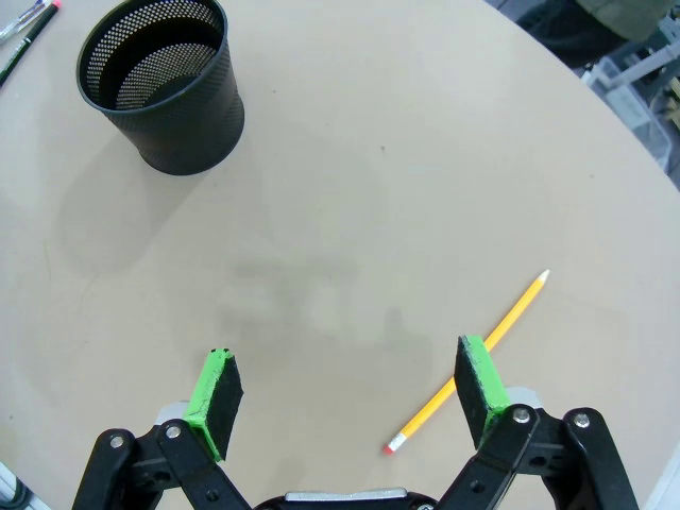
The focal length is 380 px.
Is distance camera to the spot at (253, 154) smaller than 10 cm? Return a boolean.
false

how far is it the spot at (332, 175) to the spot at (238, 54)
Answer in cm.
12.0 cm

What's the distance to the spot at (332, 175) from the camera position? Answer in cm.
25.4 cm

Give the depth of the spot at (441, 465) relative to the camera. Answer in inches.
9.8 in

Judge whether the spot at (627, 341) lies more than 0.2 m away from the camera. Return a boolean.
true

